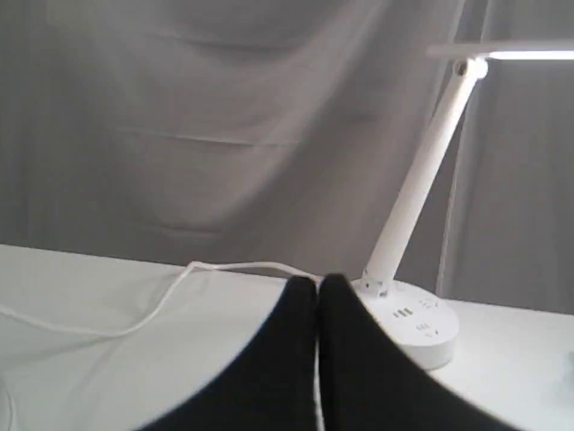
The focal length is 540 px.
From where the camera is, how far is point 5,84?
1485 millimetres

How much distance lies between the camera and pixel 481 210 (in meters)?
1.457

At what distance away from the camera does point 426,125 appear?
1.415 m

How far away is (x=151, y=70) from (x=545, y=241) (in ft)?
3.841

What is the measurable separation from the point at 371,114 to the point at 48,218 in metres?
0.955

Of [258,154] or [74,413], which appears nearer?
[74,413]

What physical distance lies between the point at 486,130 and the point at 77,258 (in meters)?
1.090

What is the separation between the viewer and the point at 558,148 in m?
1.401

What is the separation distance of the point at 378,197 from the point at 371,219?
62 millimetres

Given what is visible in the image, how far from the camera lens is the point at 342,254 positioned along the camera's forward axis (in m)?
1.493

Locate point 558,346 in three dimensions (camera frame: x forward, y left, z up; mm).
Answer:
(654, -329, -159)

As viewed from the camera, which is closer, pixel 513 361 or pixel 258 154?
pixel 513 361

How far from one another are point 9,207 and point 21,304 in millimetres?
1090

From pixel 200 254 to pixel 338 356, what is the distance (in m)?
1.499

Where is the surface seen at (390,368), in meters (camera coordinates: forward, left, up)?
(0.079, -0.015, -0.022)

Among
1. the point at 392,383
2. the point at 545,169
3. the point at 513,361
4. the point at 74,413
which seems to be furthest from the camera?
the point at 545,169

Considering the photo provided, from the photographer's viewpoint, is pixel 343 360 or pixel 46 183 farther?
pixel 46 183

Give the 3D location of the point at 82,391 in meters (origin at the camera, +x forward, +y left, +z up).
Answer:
(0.495, 0.179, -0.153)

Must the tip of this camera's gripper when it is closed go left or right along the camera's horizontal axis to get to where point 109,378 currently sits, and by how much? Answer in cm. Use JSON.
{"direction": "left", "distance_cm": 16.9}

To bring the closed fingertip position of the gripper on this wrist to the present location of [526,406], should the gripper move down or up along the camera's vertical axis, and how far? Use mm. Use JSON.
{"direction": "down", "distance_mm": 167}

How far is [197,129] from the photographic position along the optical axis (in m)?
1.480

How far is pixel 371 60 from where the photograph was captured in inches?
54.28

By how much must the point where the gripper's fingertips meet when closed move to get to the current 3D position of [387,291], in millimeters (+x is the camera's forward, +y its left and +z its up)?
(527, -114, -69)

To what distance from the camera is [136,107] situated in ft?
4.843

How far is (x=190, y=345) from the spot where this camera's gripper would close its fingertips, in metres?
0.477

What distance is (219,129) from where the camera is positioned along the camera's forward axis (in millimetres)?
1475

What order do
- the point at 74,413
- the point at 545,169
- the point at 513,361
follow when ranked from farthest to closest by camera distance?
the point at 545,169 > the point at 513,361 > the point at 74,413
